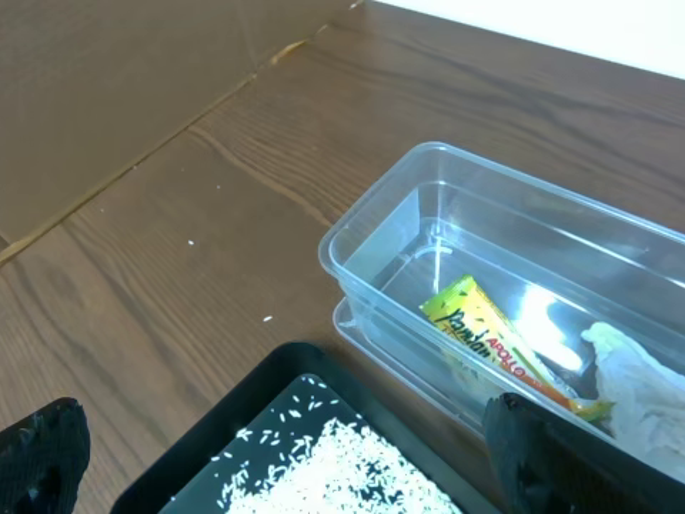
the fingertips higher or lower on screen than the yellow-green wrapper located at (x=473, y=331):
lower
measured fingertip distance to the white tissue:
28.9 centimeters
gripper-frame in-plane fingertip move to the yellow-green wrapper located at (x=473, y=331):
right by 13.8 centimeters, down by 12.4 centimeters
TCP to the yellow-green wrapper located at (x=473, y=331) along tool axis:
20.7 centimeters
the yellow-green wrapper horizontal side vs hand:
right
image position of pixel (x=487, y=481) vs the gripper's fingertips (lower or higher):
lower
